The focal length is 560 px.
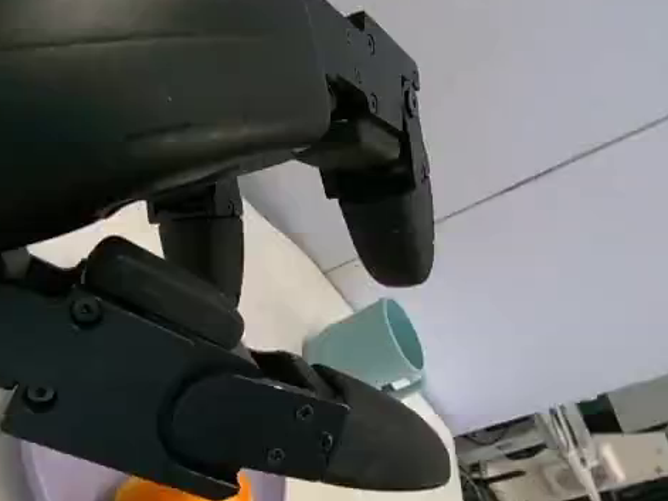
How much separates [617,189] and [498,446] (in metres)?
1.24

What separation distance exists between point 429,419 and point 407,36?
1.742ft

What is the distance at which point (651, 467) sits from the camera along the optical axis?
8.741 ft

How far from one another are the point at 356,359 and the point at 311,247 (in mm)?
185

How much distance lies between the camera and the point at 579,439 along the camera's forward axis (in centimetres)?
160.2

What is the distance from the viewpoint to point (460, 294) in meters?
0.69

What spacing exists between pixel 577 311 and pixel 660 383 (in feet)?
2.96

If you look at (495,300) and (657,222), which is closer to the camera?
(657,222)

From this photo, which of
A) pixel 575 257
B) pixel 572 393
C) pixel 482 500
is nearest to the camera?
pixel 575 257

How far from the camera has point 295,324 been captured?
0.57 meters

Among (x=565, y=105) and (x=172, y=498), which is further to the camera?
(x=565, y=105)

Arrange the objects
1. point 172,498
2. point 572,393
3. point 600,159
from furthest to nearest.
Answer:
point 572,393
point 600,159
point 172,498

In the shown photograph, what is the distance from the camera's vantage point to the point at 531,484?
9.300ft

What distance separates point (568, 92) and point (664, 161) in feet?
0.43

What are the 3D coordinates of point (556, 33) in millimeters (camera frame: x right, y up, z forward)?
(193, 188, 489)

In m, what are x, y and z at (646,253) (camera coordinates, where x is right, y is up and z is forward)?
(0.354, -0.003, 0.628)

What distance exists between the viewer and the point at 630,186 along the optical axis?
0.57 metres

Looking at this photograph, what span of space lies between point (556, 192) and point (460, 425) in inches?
17.79

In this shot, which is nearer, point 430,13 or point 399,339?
point 430,13

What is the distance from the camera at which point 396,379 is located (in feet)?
1.74

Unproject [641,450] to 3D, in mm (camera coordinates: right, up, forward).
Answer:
(1494, -975, 2632)

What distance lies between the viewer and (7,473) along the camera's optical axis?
0.820ft

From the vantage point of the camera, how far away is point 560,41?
494 millimetres
